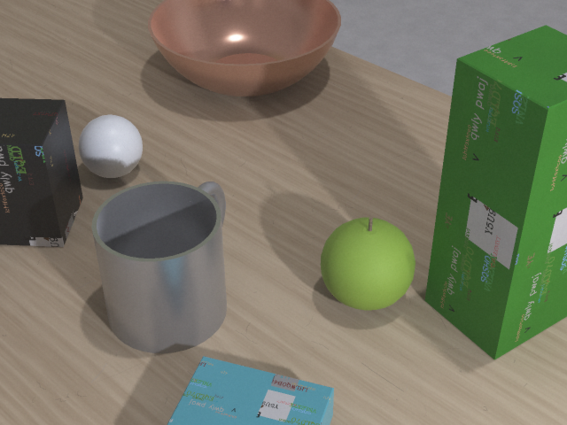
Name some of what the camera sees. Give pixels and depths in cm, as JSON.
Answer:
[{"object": "box", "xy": [504, 194], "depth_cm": 50.6}, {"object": "ball", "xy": [110, 146], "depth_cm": 70.1}]

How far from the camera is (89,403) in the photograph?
21.55 inches

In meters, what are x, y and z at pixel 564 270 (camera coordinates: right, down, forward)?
(0.182, 0.038, 0.564)

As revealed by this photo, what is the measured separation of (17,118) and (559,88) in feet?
1.251

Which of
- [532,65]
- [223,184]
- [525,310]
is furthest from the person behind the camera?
[223,184]

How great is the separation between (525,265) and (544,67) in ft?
0.396

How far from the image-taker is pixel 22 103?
65.2 cm

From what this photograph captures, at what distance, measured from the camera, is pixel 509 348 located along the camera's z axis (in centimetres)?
57.7

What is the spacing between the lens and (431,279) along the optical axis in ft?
1.972

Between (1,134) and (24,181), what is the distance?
0.037 metres

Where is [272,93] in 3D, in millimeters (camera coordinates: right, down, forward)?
(-11, -116, 846)

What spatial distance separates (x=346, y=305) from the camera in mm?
597

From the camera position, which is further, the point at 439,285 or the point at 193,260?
the point at 439,285

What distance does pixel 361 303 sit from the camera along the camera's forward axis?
58.5cm

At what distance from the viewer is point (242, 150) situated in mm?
768

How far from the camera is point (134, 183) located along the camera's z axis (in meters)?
0.730

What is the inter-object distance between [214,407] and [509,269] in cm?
19.5
